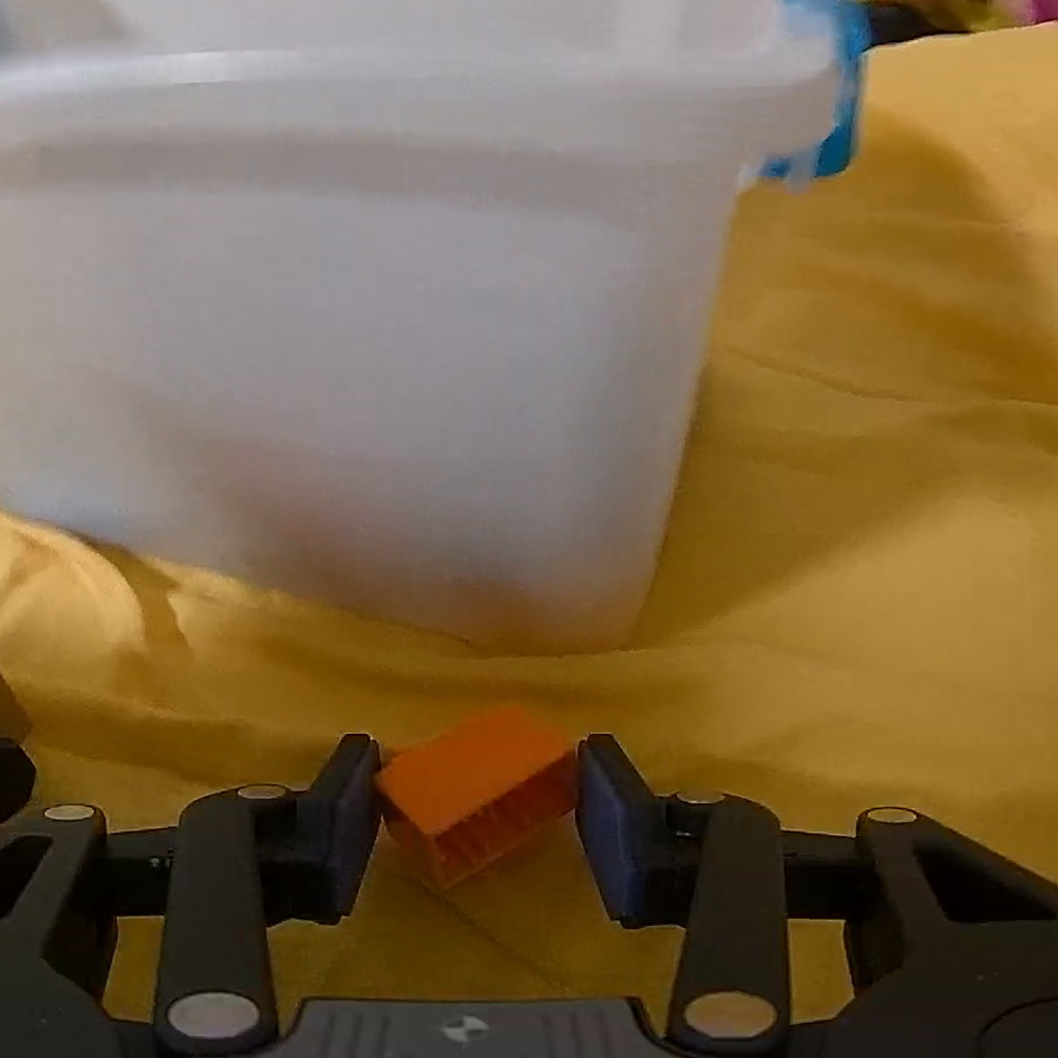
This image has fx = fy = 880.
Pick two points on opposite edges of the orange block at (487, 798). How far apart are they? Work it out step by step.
Physical size: about 2.3 cm
Edges: (453, 728), (515, 853)
Size in pixels = sqrt((515 - 453)^2 + (853 - 728)^2) = 140 px
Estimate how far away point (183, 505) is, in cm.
20.2
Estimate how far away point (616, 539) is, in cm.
17.3
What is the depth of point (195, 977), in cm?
6.0
